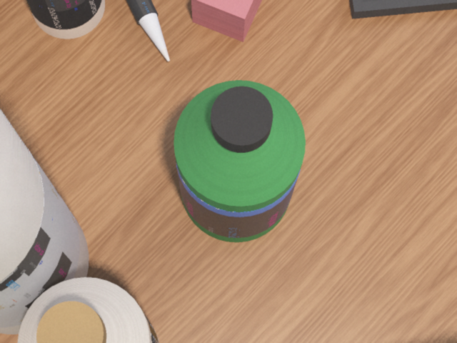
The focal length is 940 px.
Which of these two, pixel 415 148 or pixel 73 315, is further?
pixel 415 148

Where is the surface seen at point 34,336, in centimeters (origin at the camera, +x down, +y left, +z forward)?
(7.9, 9.2, 44.6)

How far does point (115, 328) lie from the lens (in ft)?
1.454

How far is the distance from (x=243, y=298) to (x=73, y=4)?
206 millimetres

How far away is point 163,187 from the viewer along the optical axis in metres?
0.587

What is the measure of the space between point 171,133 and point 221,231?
8.1 cm

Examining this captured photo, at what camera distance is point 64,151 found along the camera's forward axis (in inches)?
23.33

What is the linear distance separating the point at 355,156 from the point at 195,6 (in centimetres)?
13.9

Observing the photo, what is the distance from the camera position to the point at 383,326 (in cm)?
56.6

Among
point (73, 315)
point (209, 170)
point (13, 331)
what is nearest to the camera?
point (73, 315)

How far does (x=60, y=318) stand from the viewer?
16.57 inches

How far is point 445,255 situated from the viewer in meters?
0.578

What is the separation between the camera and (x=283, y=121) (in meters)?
0.479

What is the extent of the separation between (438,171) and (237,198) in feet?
0.562

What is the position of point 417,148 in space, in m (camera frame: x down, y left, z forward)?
(-0.015, -0.120, 0.596)

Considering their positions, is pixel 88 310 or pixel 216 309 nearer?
pixel 88 310

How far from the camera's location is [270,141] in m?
0.467

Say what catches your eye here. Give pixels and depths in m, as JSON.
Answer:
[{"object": "bottle", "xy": [238, 158], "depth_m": 0.464}]
